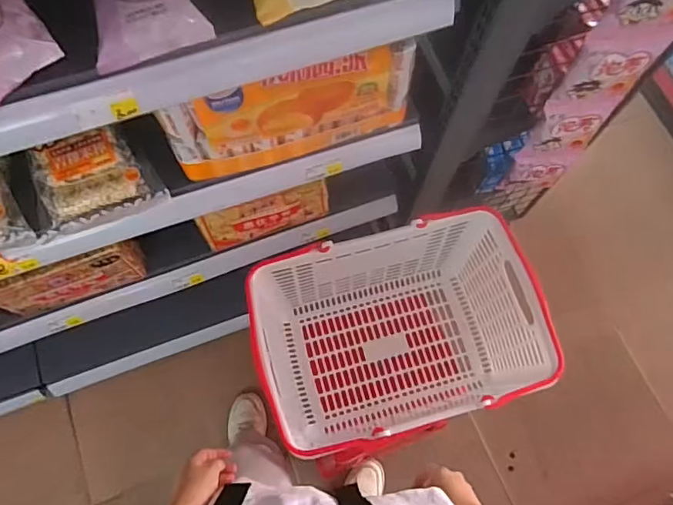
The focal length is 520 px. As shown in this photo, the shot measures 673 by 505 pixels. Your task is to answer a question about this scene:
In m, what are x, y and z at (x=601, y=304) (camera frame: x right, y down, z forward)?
(0.746, 0.146, 1.460)

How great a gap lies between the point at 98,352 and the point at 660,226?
5.127 feet

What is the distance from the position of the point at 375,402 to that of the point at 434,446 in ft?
1.644

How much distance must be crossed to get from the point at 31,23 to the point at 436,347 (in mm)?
789

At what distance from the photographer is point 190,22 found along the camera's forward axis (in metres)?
0.478

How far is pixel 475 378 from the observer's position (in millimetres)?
942

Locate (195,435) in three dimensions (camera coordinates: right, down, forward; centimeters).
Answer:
(-37.4, 48.4, 137.5)

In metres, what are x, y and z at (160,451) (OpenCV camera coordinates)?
(-0.454, 0.514, 1.340)

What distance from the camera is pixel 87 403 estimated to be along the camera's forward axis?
49.85 inches

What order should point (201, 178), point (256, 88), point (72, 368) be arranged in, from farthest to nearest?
1. point (72, 368)
2. point (201, 178)
3. point (256, 88)

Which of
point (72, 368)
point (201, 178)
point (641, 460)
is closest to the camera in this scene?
point (201, 178)

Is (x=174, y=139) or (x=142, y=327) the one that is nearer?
(x=174, y=139)

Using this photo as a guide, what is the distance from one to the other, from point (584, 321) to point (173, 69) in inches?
52.38

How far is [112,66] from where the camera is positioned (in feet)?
1.566

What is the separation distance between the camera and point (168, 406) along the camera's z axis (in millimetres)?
1361

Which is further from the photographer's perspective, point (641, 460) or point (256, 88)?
point (641, 460)

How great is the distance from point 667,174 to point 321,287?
116.3cm

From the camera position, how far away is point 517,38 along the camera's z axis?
61.4 centimetres

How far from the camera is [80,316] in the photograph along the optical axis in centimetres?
94.1

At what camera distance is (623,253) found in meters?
1.485

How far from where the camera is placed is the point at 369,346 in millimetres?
971

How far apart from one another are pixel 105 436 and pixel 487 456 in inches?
37.20

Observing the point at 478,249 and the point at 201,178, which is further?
the point at 478,249
